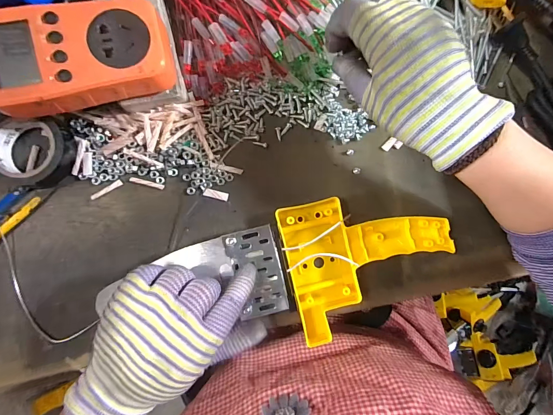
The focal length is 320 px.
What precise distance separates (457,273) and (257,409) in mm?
235

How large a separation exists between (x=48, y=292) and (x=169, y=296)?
0.14m

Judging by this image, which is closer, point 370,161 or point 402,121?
point 402,121

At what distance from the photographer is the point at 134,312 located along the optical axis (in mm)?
235

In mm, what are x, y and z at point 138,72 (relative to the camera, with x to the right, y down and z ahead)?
(-98, -98, 243)

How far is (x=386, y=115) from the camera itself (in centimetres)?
22.3

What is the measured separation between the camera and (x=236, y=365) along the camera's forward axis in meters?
0.30

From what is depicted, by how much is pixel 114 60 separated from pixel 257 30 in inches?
4.59

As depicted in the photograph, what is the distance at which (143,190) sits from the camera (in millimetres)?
306

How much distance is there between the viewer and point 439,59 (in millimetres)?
196

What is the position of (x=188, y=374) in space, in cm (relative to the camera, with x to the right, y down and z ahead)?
(-5.9, 11.5, 22.8)

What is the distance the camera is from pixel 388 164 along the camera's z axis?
0.31m

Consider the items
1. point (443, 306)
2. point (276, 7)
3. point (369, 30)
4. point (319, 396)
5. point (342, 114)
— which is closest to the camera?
point (369, 30)

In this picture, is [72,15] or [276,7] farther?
[276,7]

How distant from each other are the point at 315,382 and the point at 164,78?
26.7 cm

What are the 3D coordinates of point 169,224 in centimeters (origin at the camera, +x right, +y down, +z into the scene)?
(-9.7, 1.6, 30.7)

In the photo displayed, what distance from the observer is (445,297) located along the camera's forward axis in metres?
0.96

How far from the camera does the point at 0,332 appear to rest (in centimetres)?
29.9

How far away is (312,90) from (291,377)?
26.3 cm

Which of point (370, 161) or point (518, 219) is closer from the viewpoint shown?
point (518, 219)

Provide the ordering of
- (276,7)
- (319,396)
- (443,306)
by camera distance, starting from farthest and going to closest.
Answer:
1. (443,306)
2. (276,7)
3. (319,396)

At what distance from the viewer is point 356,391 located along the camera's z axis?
231 mm

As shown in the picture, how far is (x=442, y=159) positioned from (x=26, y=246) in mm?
351
